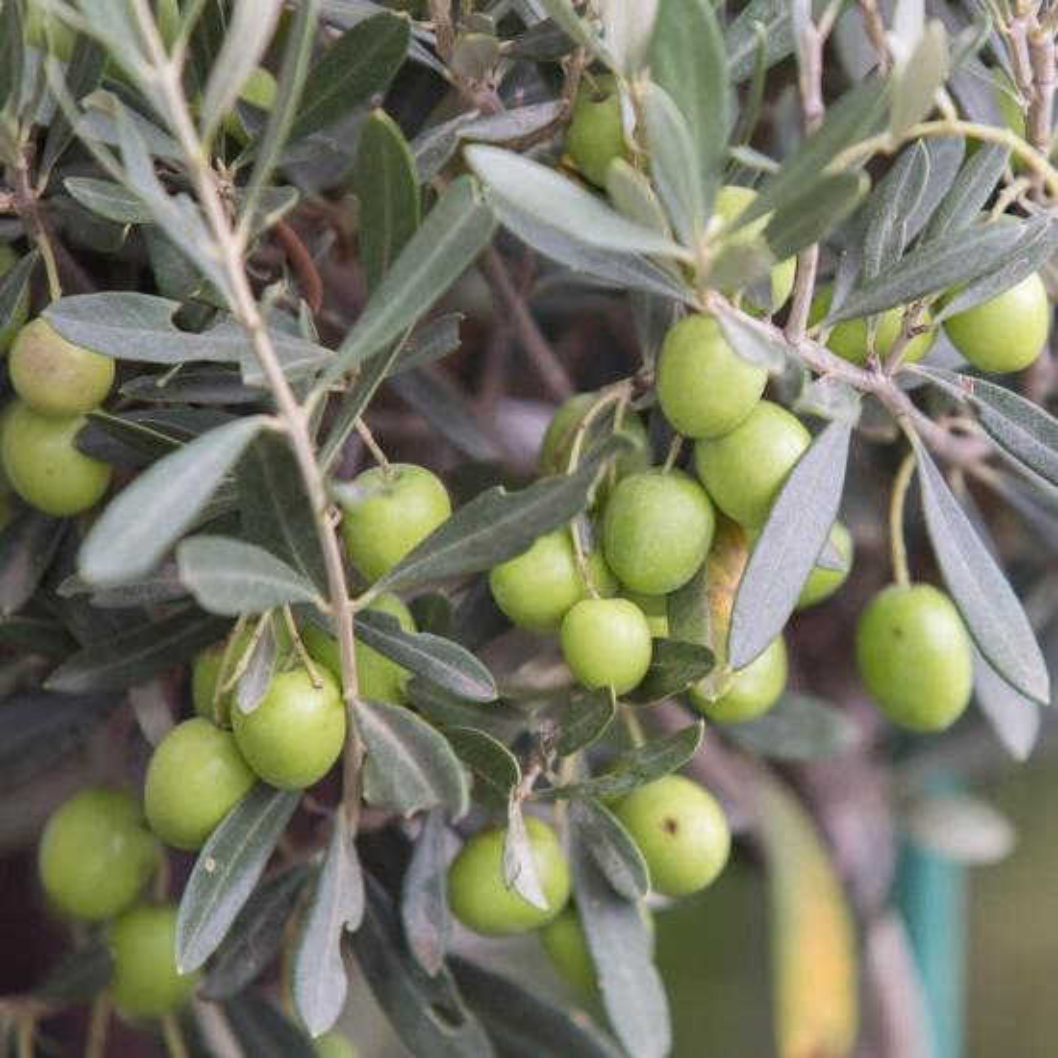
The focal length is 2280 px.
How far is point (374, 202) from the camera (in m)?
0.315
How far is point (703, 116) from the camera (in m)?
0.304
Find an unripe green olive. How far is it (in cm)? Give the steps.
Pixel: (914, 656)
Edges: (895, 585), (935, 730)
Span in the image = √((935 - 895)² + (730 - 585)²) = 150 px
Actual span ≈ 2.5 cm
Distance from the camera = focal length · actual span / span in the image = 2280 · 2.5 / 150 = 38.0 cm
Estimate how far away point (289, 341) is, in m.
0.319
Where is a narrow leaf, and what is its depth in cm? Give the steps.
Pixel: (501, 524)
Edges: (379, 587), (626, 447)
Span in the image = √((626 - 379)² + (587 - 447)²) = 284 px
Actual span ≈ 3.9 cm
Distance from the camera = focal length · actual span / span in the image = 2280 · 3.9 / 284 = 31.3 cm
